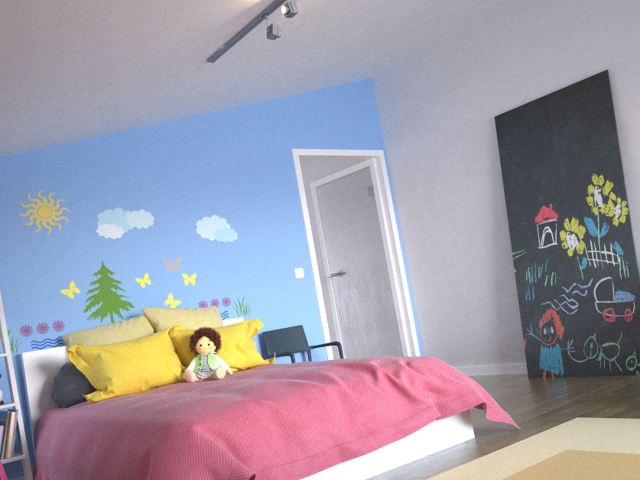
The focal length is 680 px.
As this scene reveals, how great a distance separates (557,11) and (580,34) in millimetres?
271

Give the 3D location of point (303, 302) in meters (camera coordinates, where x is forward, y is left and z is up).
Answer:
(5.47, 0.13, -0.51)

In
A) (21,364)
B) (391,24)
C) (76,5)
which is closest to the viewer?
(76,5)

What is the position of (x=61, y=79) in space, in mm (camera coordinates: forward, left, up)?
(3305, 1242, 768)

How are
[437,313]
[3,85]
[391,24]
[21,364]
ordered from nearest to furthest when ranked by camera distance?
[3,85] → [21,364] → [391,24] → [437,313]

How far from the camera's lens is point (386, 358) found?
3.39m

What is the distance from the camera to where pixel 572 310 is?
468 cm

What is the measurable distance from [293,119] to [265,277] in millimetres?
1397

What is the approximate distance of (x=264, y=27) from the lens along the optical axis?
3.65 m

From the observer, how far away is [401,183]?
6.20 m

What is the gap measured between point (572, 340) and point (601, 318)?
0.28 metres

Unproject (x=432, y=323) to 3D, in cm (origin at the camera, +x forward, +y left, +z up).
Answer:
(601, -100, -75)

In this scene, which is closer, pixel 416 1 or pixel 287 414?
pixel 287 414

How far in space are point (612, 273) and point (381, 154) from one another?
2.50 m

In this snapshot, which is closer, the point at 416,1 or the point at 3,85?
the point at 3,85

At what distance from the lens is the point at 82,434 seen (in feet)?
10.6

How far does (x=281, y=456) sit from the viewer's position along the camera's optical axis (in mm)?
2593

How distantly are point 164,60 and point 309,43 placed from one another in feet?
3.54

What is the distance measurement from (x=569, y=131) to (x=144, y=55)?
2952 millimetres

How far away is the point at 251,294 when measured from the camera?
5.20 meters

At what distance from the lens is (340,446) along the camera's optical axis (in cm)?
276

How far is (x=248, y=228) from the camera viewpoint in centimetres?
529
